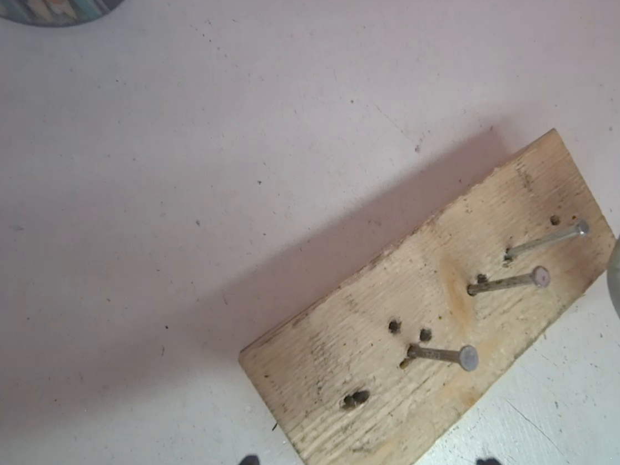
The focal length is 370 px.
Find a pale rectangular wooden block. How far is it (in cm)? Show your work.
Location: (332, 353)
Endpoints: (391, 245), (491, 385)
Size in the image = sqrt((491 - 391)^2 + (385 - 245)^2) = 172 px
Real size ≈ 7.9 cm
Depth = focal length * real size / size in the image = 370 * 7.9 / 172 = 17.0 cm
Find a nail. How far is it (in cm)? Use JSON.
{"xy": [536, 279], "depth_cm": 16.6}
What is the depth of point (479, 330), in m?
0.18
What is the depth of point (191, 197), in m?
0.18
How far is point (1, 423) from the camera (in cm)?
15.2
